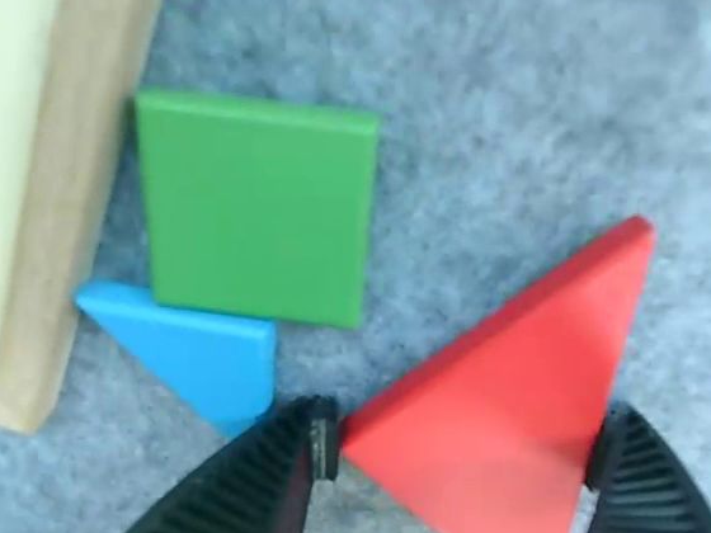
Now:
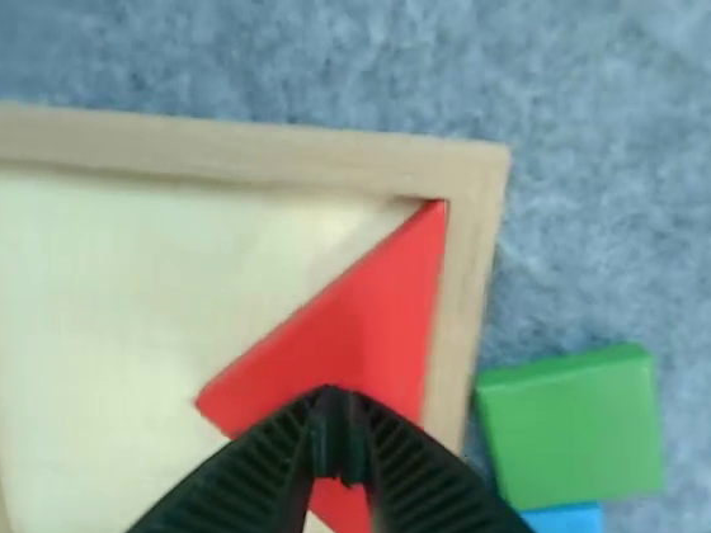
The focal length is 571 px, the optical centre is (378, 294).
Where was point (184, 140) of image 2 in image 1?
out of view
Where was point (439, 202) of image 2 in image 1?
out of view
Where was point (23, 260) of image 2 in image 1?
out of view
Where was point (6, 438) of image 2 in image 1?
out of view
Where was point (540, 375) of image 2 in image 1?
[226, 103]
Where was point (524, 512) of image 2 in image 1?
[176, 306]
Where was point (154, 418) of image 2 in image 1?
out of view
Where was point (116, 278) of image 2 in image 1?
out of view
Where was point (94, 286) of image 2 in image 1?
out of view
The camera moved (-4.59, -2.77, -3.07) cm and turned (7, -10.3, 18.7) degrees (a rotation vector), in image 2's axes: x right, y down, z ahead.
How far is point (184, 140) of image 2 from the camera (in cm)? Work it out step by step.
Same point in image 1: out of view, so can't triangulate
Depth by eye ~ 10.0 cm
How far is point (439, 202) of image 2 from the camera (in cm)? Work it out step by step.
Same point in image 1: out of view, so can't triangulate
Depth by eye ~ 10.3 cm
